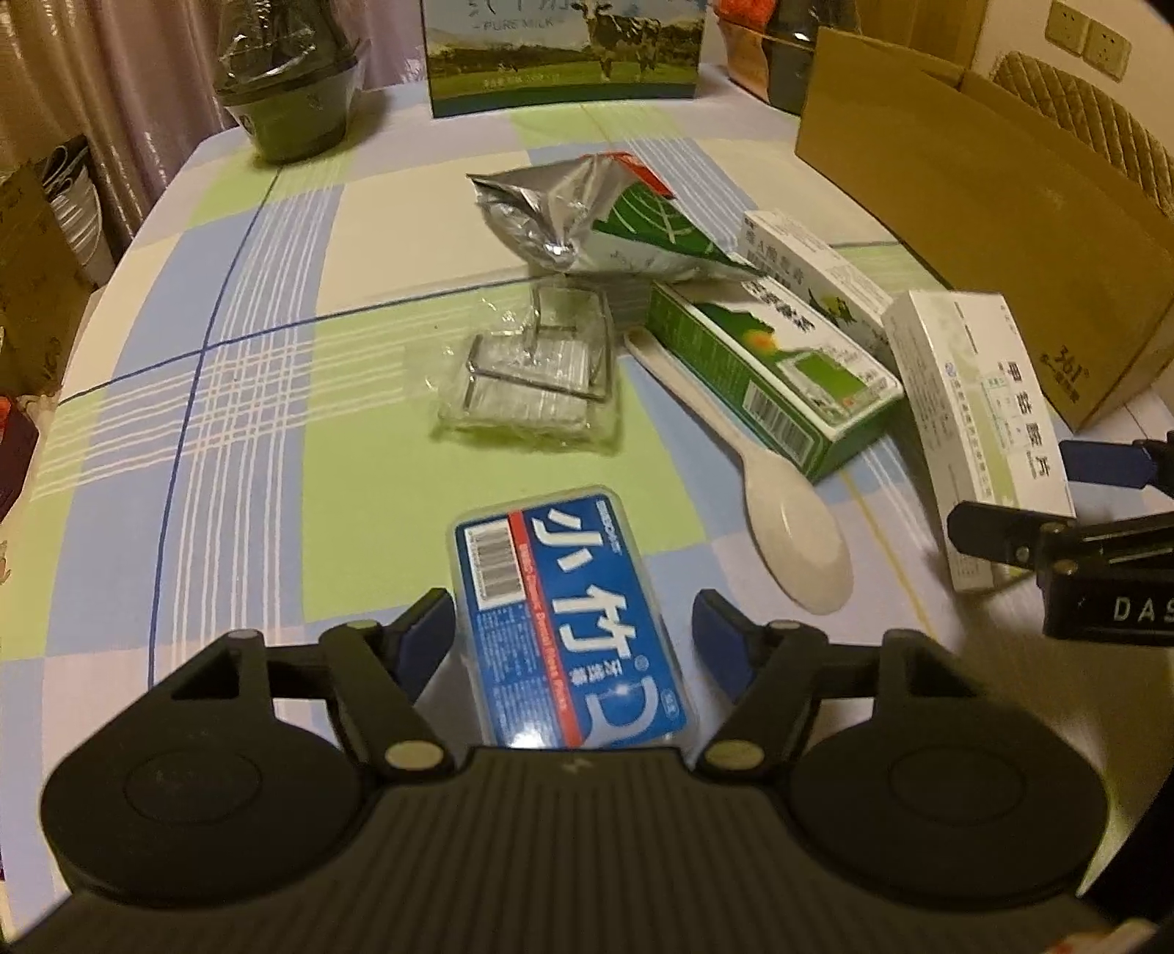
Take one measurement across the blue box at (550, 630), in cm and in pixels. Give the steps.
Actual size ≈ 5.0 cm
Edges: (466, 648), (654, 608)
Apparent size = √((654 − 466)² + (648 − 608)²) = 192 px
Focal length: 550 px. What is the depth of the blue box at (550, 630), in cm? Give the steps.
Distance = focal length × actual size / apparent size = 550 × 5.0 / 192 = 14.3 cm
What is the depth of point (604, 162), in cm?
24.0
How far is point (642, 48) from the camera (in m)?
0.414
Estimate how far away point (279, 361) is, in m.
0.246
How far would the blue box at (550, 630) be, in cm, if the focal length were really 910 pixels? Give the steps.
Distance = focal length × actual size / apparent size = 910 × 5.0 / 192 = 23.7 cm
